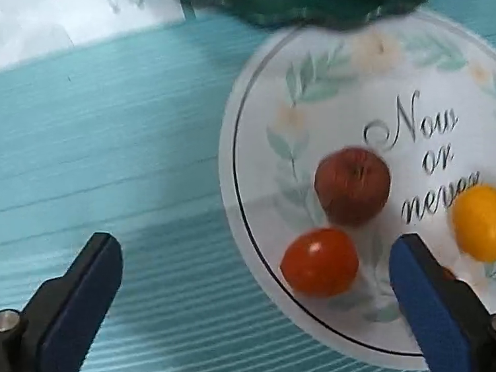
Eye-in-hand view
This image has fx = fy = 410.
(1) From the camera, how far is the red tomato at column 320, row 261? Answer in centimetres.
Solution: 14.6 cm
(2) open gripper how much for the red tomato at column 320, row 261? Answer in centimetres.
Solution: 3.0 cm
(3) Estimate the camera's range to the wrinkled red fruit at column 353, row 178. Answer in centimetres.
Solution: 15.7 cm
(4) How much distance lies between the red tomato at column 320, row 261 and the large yellow fruit at column 485, row 226, point to point? Answer in centimetres.
Solution: 7.5 cm
